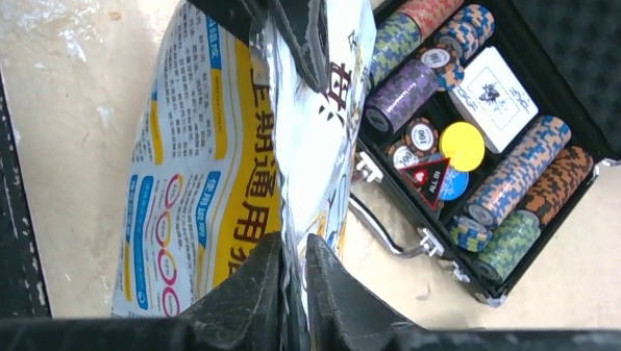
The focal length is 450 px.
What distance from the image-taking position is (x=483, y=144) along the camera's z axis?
0.46 metres

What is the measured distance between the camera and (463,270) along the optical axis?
43.6 centimetres

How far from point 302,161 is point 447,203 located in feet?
1.17

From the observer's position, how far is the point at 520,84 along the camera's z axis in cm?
48.0

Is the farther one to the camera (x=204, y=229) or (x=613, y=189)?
(x=613, y=189)

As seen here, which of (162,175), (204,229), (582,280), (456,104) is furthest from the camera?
(582,280)

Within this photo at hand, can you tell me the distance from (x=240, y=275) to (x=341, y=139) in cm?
6.5

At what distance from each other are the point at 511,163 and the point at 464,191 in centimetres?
5.5

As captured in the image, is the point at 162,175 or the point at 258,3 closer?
the point at 258,3

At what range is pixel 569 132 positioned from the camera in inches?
18.81

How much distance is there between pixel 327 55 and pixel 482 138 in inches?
14.79

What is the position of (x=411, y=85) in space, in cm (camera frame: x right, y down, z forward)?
(9.1, -8.1, 41.6)

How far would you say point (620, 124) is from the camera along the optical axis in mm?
483

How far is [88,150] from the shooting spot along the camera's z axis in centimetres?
36.3

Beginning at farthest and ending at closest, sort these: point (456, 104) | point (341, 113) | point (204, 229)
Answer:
1. point (456, 104)
2. point (204, 229)
3. point (341, 113)

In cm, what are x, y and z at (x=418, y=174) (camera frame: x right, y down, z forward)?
(10.5, -0.1, 44.5)

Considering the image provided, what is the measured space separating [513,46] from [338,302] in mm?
461

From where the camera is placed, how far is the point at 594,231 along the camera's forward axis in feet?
1.80

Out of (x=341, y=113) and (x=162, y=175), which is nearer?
(x=341, y=113)

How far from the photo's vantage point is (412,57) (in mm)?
448

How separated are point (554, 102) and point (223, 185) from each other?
16.79 inches

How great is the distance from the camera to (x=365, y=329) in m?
0.07

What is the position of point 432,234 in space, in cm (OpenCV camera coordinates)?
(11.5, 5.6, 42.7)
